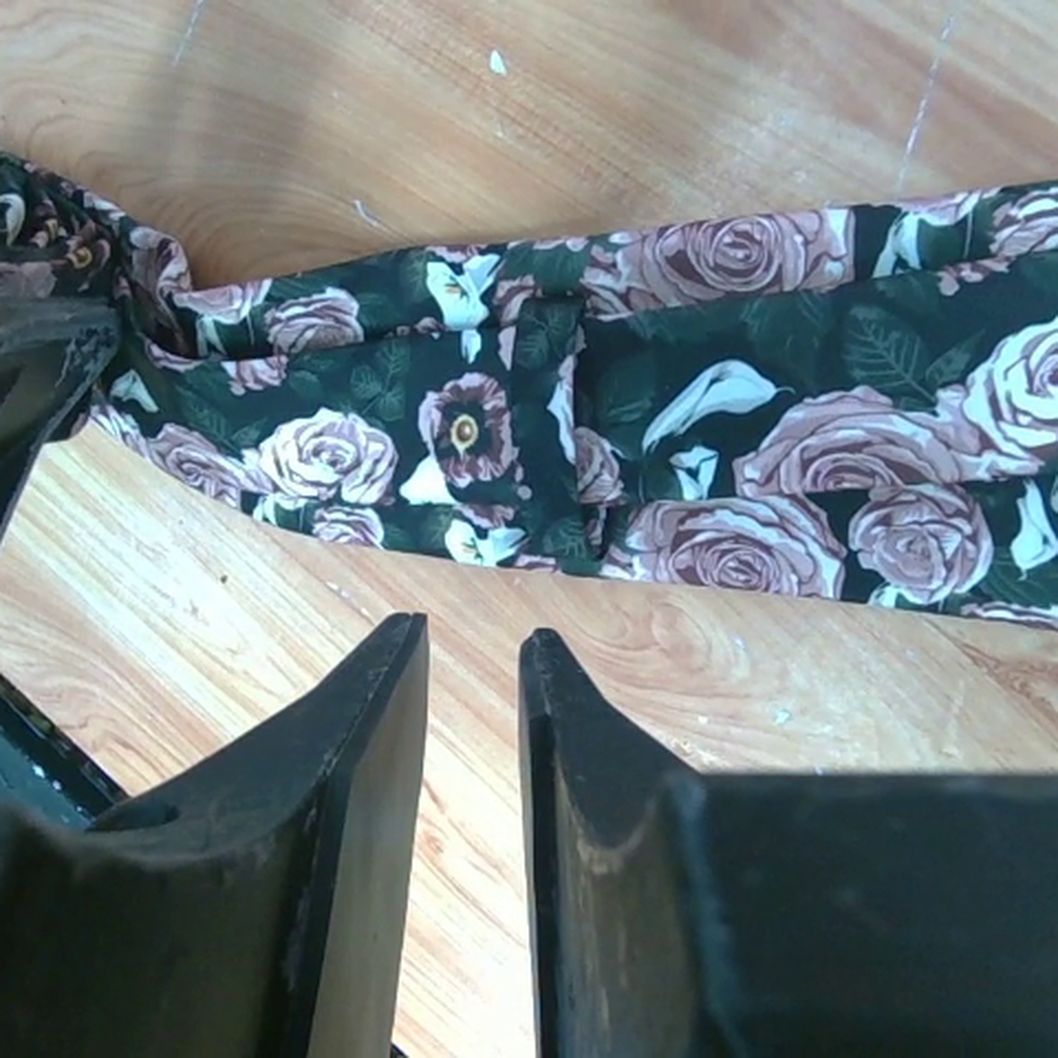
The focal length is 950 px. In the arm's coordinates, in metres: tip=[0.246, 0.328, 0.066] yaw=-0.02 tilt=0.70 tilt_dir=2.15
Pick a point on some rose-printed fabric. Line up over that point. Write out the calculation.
Rose-printed fabric: at (1050, 406)
Where the gripper would land: (562, 561)
Offset right in the picture ~ 0.077 m
Offset up in the picture ~ 0.036 m
Picture right, in the arm's axes = (cos(yaw), sin(yaw)) = (cos(-0.02), sin(-0.02)) = (1.000, -0.020)
Picture up, in the arm's axes = (-sin(yaw), cos(yaw)) = (0.020, 1.000)
Move = offset right * picture right + offset up * picture up = 0.077 * (1.000, -0.020) + 0.036 * (0.020, 1.000) = (0.078, 0.034) m
New position = tip + move = (0.246, 0.328) + (0.078, 0.034) = (0.324, 0.362) m
Distance to move = sqrt(0.078**2 + 0.034**2) = 0.085 m
Lined up before moving (within 0.02 m)? 0.085 >= 0.02, so no
